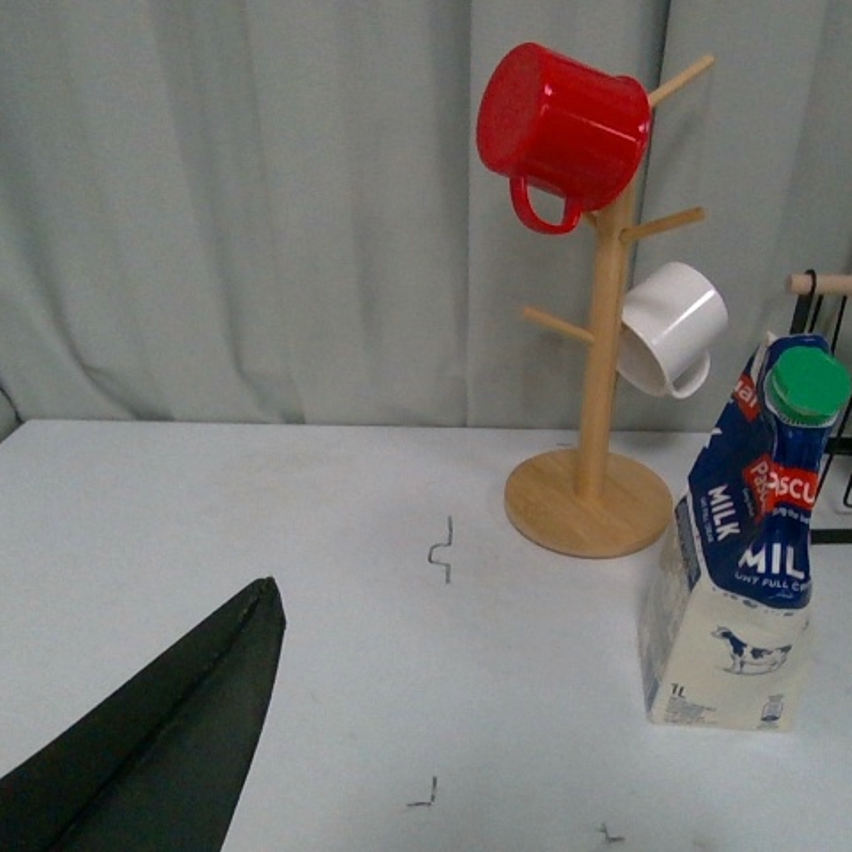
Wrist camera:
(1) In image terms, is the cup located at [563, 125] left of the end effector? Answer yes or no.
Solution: no
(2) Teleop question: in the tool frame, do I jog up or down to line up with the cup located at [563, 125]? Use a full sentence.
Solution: For pointing at the cup located at [563, 125], the required vertical shift in gripper coordinates is up.
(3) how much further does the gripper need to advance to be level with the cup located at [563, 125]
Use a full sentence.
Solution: Only counting the approach direction, the cup located at [563, 125] is forward of the fingertip plane by 30.2 centimeters.
